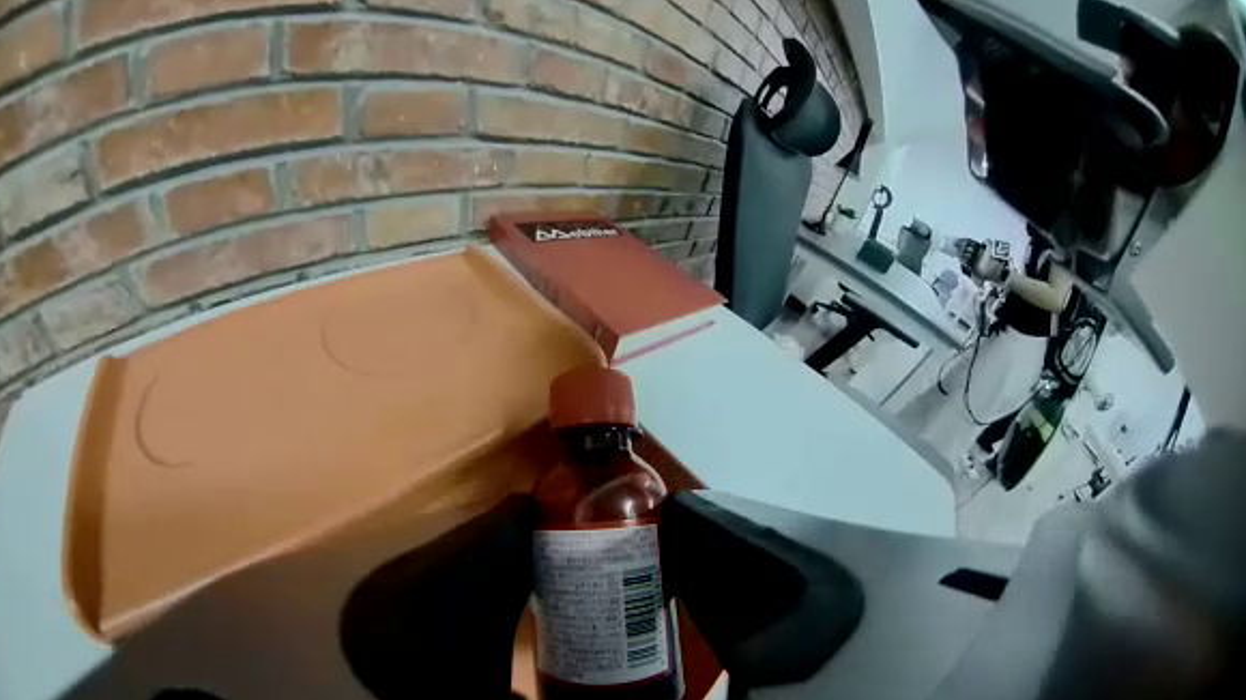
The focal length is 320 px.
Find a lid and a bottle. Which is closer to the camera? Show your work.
Lid: at (585, 396), depth: about 9.9 cm
Bottle: at (604, 617), depth: about 7.1 cm
Compare the depths: 7.1 < 9.9
Closer to the camera: bottle
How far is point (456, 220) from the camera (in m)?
0.34
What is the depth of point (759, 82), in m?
0.55
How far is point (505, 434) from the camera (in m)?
0.12
